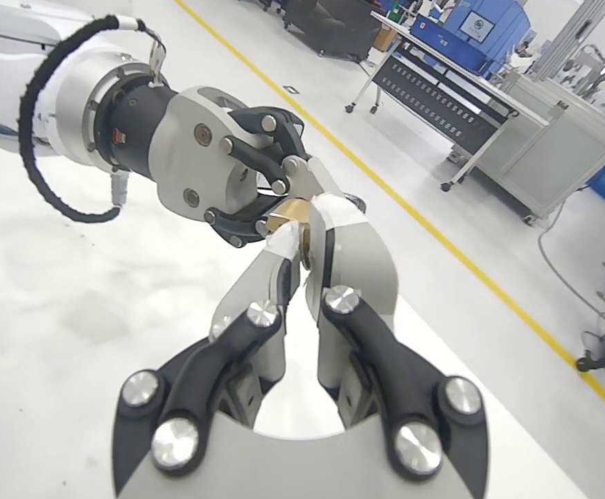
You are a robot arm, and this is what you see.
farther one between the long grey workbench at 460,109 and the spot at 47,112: the long grey workbench at 460,109
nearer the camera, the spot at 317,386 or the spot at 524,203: the spot at 317,386
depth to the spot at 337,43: 367 centimeters
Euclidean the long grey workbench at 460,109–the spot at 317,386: 254 centimeters
